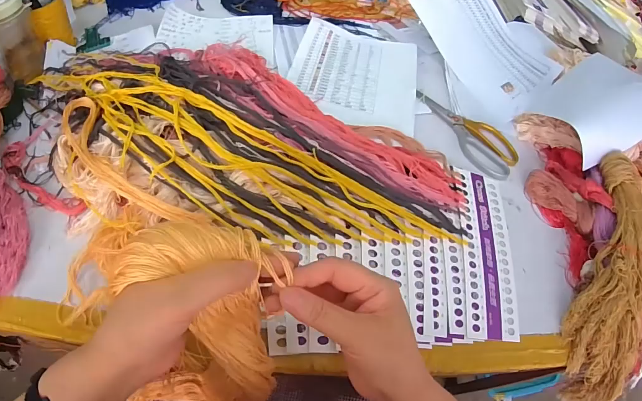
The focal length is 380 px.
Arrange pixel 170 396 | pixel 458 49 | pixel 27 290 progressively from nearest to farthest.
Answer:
1. pixel 27 290
2. pixel 170 396
3. pixel 458 49

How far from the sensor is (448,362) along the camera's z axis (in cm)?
37.5

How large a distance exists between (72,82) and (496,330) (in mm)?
688

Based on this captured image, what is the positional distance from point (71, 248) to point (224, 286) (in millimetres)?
271

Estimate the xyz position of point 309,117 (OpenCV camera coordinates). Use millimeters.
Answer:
(-14, -112, 512)

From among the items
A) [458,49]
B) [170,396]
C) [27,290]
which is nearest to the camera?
[27,290]

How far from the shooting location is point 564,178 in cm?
53.0

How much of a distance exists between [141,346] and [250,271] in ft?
0.282

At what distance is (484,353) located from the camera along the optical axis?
15.20 inches

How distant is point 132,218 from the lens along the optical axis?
1.261 feet

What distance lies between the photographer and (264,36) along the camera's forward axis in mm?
630

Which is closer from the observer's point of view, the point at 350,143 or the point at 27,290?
the point at 27,290

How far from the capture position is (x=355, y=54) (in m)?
0.643

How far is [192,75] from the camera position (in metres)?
0.499

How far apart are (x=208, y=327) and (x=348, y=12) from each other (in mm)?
671

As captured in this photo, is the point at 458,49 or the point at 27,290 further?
the point at 458,49

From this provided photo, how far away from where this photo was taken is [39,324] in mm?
314

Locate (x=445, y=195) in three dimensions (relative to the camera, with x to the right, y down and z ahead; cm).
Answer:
(16.3, -0.8, 48.1)

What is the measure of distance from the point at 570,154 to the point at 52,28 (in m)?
0.931

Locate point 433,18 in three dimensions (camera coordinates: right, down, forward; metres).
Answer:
(0.222, -0.343, 0.646)

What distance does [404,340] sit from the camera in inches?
9.93

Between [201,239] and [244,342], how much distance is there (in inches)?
3.47
